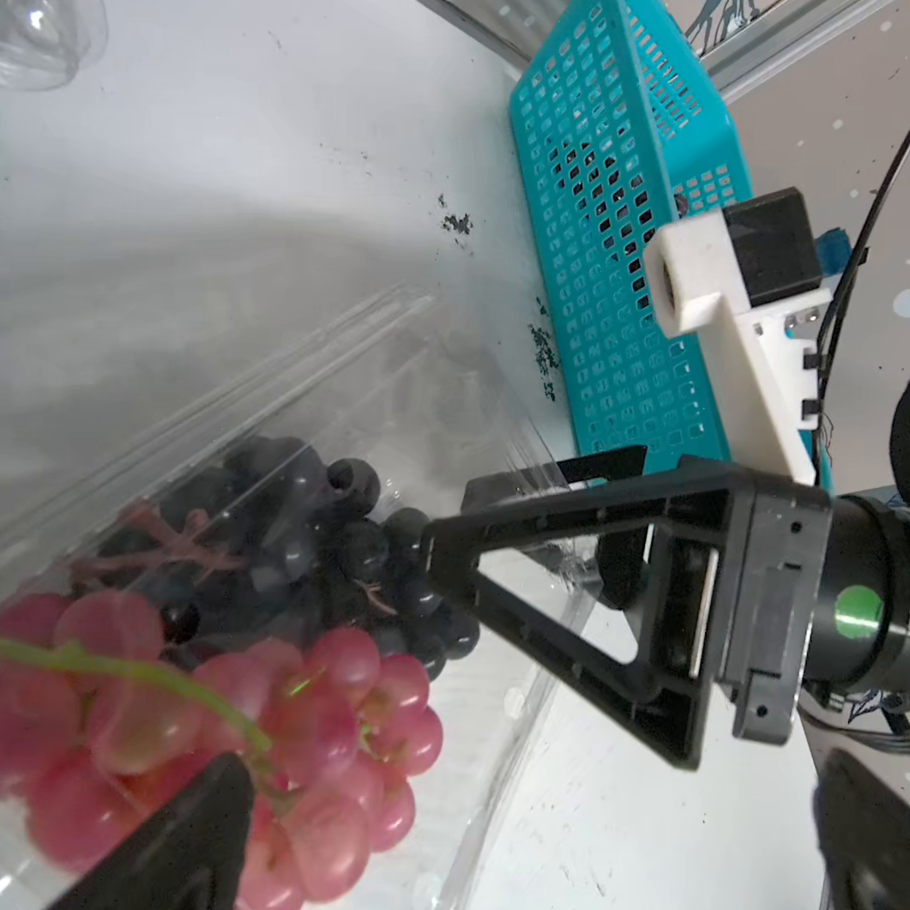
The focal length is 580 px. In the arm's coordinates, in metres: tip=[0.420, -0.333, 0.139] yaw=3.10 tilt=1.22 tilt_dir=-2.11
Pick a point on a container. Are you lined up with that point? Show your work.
Container: at (387, 390)
Where the gripper would land, going straight down: (187, 784)
Offset right in the picture ≈ 0.045 m
Offset up in the picture ≈ 0.144 m
Picture right, in the arm's axes = (cos(yaw), sin(yaw)) = (cos(3.10), sin(3.10)) = (-0.999, 0.042)
Picture up, in the arm's axes = (-sin(yaw), cos(yaw)) = (-0.042, -0.999)
Move = offset right · picture right + offset up · picture up = 0.045 · (-0.999, 0.042) + 0.144 · (-0.042, -0.999) = (-0.051, -0.142) m
Target = tip + move = (0.420, -0.333) + (-0.051, -0.142) = (0.369, -0.475) m
Length of the move = √((-0.051)² + (-0.142)²) = 0.151 m
Lined up (within 0.02 m)? 0.151 ≥ 0.02, so no
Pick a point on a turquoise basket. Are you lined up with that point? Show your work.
Turquoise basket: at (627, 136)
Where the gripper would land, going straight down: (187, 784)
Offset right in the picture ≈ 0.114 m
Offset up in the picture ≈ 0.303 m
Picture right, in the arm's axes = (cos(yaw), sin(yaw)) = (cos(3.10), sin(3.10)) = (-0.999, 0.042)
Picture up, in the arm's axes = (-sin(yaw), cos(yaw)) = (-0.042, -0.999)
Move = offset right · picture right + offset up · picture up = 0.114 · (-0.999, 0.042) + 0.303 · (-0.042, -0.999) = (-0.127, -0.298) m
Target = tip + move = (0.420, -0.333) + (-0.127, -0.298) = (0.293, -0.631) m
Length of the move = √((-0.127)² + (-0.298)²) = 0.324 m
Lined up (within 0.02 m)? 0.324 ≥ 0.02, so no
